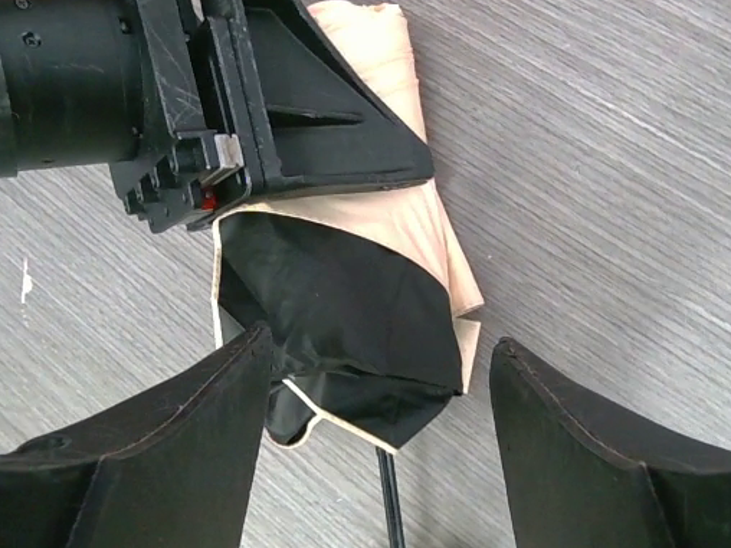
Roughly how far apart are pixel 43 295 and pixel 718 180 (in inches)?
12.72

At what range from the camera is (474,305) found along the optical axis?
0.755 ft

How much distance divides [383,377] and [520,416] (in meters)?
0.07

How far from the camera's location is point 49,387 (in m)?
0.29

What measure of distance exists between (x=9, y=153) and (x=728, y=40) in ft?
0.84

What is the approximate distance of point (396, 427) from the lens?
0.625 feet

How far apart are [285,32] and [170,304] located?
0.15 metres

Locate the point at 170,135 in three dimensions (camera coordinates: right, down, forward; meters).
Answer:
(-0.050, -0.036, 0.148)

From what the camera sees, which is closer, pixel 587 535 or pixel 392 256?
pixel 587 535

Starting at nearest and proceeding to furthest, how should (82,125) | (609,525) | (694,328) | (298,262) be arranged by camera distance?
(609,525) < (82,125) < (298,262) < (694,328)

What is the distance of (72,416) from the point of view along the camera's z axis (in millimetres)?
290

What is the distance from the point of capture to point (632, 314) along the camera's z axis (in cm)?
22.2

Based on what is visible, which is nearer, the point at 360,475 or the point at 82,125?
the point at 82,125

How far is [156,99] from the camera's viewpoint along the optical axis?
0.15m

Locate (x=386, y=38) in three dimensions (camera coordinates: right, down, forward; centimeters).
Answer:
(0.8, -9.2, 21.9)

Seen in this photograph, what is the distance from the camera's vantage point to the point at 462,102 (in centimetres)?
24.7

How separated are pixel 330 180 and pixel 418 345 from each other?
0.06m

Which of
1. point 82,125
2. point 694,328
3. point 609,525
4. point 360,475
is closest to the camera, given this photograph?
point 609,525

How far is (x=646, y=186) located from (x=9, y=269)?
12.51 inches

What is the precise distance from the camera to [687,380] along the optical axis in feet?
0.71

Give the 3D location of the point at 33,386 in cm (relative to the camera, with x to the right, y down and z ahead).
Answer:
(-17.3, 5.9, 29.8)

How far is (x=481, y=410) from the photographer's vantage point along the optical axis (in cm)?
23.6

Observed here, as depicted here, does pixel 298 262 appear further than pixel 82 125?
Yes
